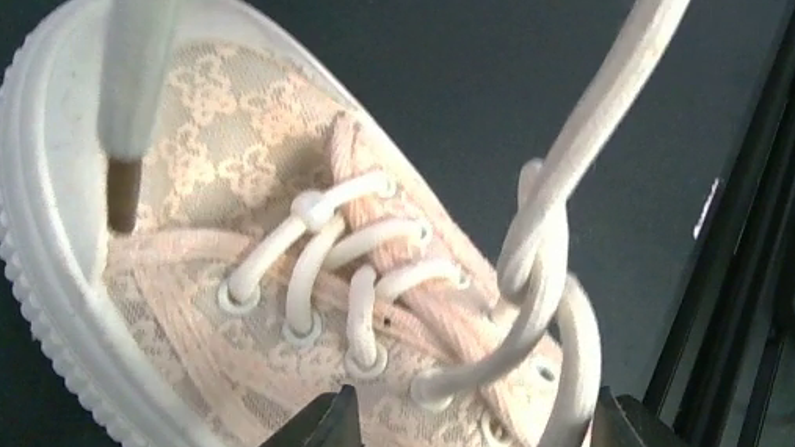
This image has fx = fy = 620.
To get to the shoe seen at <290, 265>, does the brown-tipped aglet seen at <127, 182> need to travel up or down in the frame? down
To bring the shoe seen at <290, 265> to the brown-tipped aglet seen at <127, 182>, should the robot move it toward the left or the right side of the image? left
